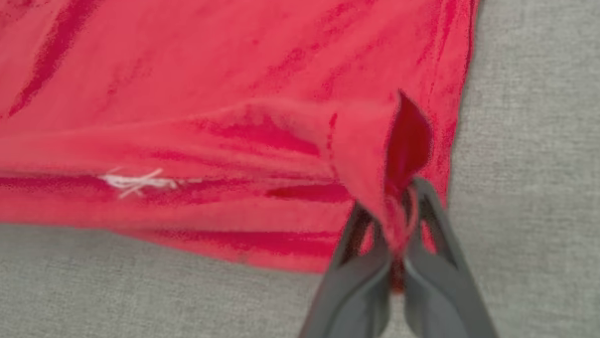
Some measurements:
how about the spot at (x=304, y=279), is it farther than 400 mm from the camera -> no
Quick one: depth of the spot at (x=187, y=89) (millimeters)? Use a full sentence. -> The spot at (x=187, y=89) appears at a camera distance of 259 mm.
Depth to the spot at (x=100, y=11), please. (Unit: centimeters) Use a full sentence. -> The z-distance from the camera to the spot at (x=100, y=11) is 34.8 cm.
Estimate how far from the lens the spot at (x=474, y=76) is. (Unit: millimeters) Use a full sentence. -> Seen from the camera, the spot at (x=474, y=76) lies at a depth of 190 mm.
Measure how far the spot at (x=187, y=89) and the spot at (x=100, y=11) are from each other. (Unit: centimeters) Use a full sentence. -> The direct distance between the spot at (x=187, y=89) and the spot at (x=100, y=11) works out to 13.3 cm.
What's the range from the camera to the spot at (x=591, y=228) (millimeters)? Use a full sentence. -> Measured from the camera, the spot at (x=591, y=228) is 144 mm away.
